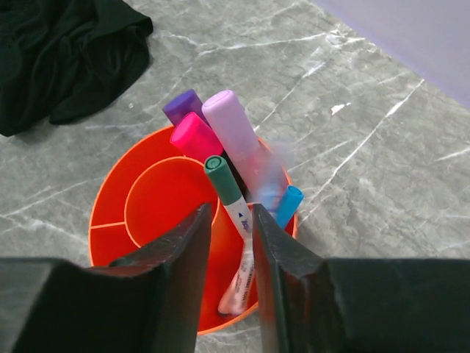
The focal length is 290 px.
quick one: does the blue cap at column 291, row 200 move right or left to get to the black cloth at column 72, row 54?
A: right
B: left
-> B
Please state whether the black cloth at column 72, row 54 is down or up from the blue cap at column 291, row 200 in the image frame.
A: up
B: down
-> A
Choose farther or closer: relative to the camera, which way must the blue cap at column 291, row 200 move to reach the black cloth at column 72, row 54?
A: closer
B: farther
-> B
